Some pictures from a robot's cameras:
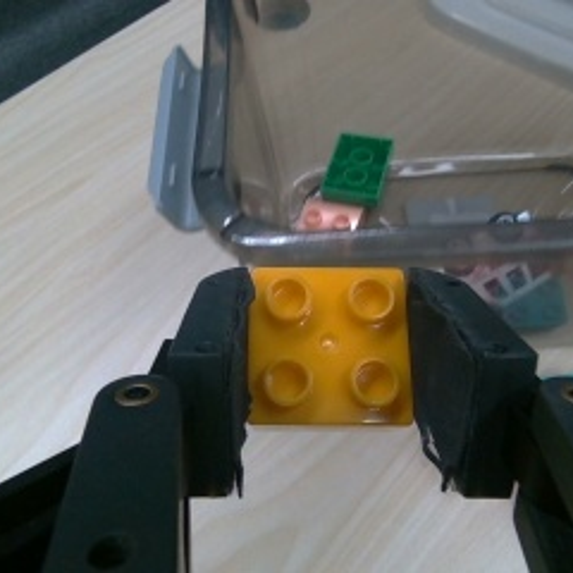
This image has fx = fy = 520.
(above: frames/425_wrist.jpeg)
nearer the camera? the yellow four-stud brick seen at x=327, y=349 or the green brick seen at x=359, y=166 The yellow four-stud brick.
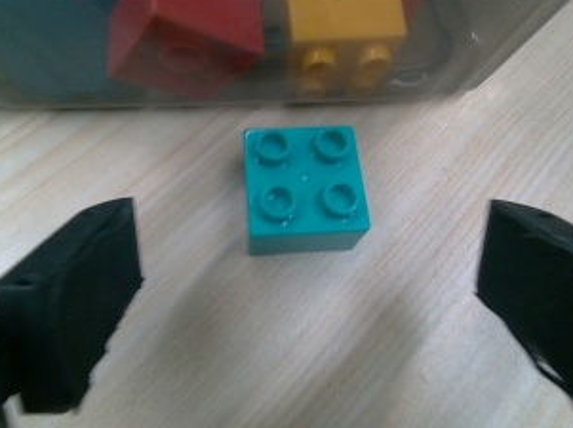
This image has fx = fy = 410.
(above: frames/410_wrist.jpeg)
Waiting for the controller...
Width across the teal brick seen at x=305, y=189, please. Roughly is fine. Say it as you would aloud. Three centimetres.
